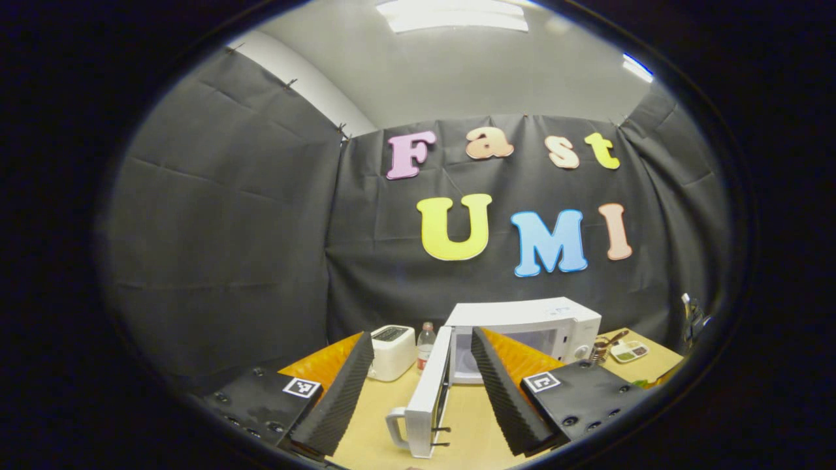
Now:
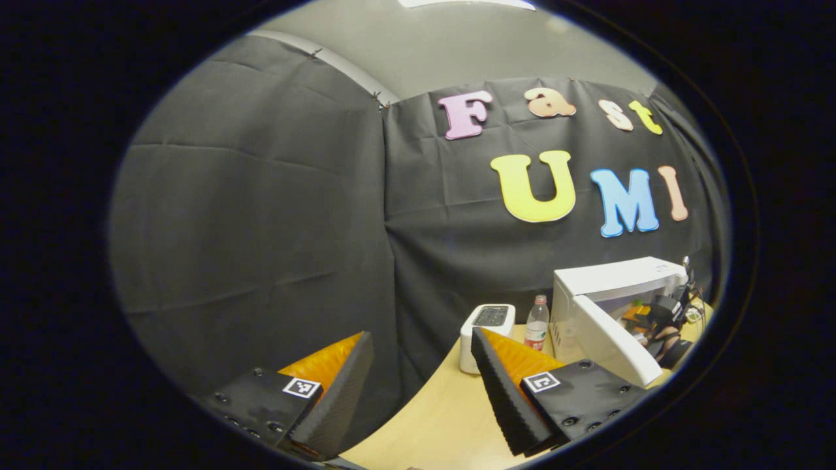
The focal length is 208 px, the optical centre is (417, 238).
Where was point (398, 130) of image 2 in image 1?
[350, 165]
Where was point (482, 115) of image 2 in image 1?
[422, 156]
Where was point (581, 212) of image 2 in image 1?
[497, 252]
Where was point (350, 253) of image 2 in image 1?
[290, 271]
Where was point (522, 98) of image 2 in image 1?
[464, 139]
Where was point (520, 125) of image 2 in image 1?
[454, 168]
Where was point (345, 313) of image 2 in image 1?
[281, 318]
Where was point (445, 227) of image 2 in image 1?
[370, 257]
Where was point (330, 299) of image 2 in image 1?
[270, 305]
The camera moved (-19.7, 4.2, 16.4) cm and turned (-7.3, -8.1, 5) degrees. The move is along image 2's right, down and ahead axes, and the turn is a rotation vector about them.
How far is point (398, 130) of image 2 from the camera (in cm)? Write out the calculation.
Same point in image 1: (350, 165)
Lens distortion: too large to triangulate
Estimated depth ≈ 102.1 cm
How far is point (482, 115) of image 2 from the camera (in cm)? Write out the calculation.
Same point in image 1: (422, 156)
Lens distortion: too large to triangulate
Estimated depth ≈ 85.1 cm
